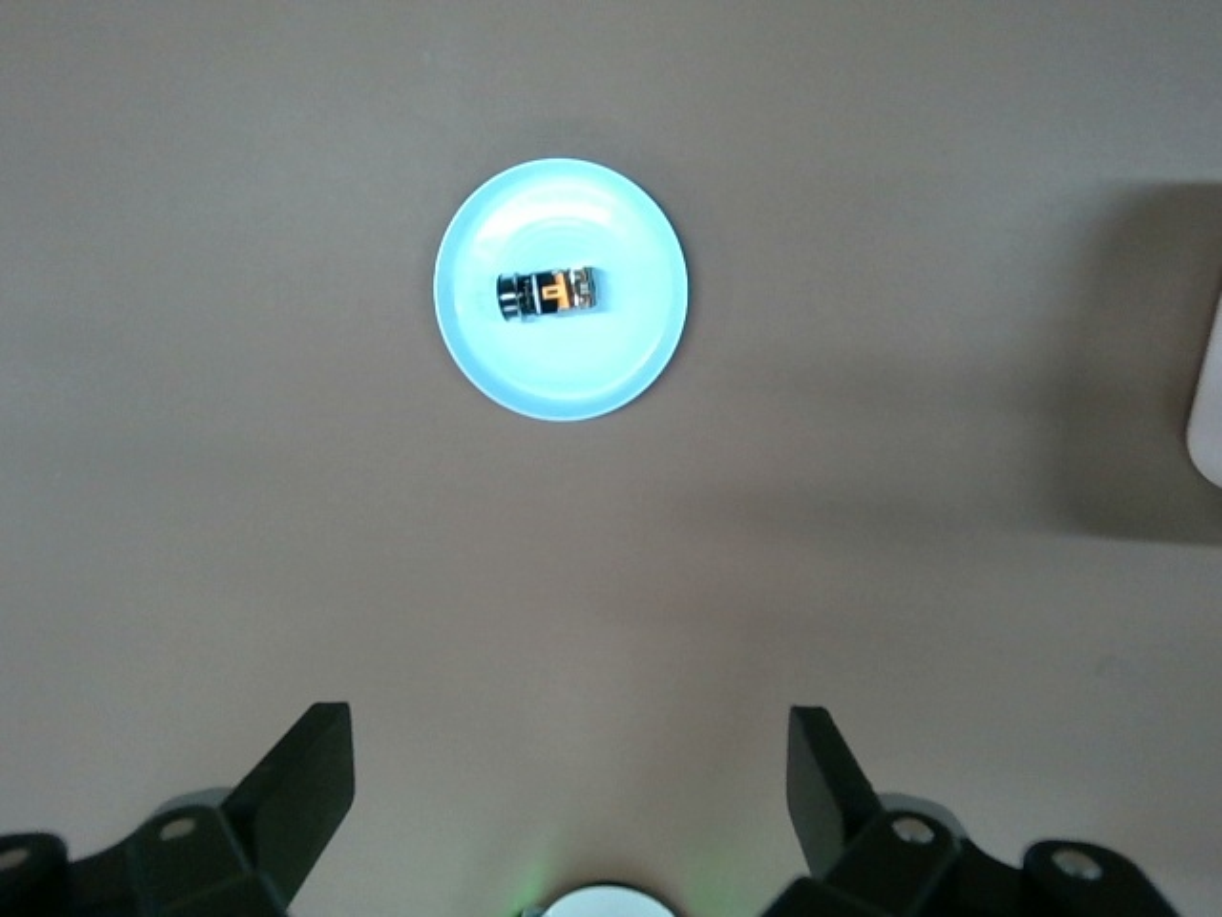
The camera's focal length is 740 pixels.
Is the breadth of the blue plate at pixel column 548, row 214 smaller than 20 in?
yes
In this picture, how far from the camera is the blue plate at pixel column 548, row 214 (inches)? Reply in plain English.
Along the camera's viewing axis, the blue plate at pixel column 548, row 214 is 21.1 in out.
